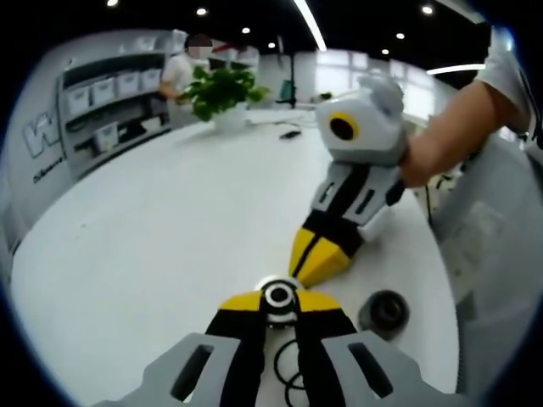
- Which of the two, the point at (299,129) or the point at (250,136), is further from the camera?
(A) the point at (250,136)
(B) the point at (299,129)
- B
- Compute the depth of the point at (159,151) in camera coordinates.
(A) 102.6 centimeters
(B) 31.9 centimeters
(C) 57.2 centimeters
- C
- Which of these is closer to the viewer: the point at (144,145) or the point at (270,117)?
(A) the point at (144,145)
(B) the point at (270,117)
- A
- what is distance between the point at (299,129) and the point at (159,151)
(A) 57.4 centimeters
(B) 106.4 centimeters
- A
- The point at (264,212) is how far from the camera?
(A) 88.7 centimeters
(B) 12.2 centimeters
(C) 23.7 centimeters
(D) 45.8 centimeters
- C
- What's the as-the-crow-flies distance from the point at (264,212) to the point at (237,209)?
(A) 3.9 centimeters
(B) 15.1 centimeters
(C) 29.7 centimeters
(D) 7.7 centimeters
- A
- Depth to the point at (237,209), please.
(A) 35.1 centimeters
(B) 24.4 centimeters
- B
